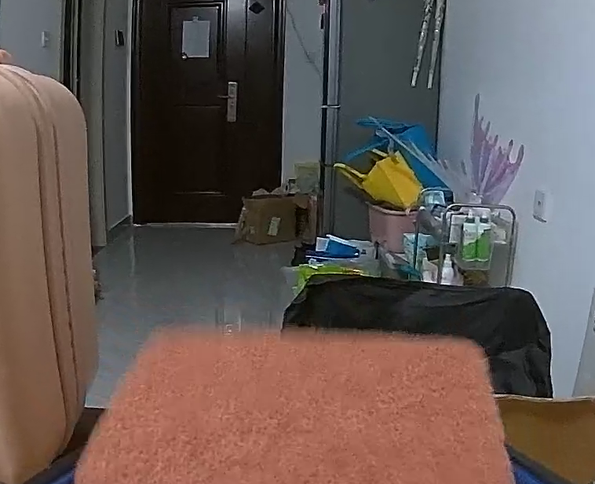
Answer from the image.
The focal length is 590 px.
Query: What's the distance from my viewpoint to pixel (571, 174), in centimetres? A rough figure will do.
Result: 144
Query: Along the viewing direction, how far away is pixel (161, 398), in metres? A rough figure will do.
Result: 0.13
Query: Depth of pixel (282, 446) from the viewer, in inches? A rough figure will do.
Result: 5
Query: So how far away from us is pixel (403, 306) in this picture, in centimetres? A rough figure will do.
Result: 106
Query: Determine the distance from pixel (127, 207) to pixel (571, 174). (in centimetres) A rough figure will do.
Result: 364
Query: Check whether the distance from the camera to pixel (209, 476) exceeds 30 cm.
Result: no
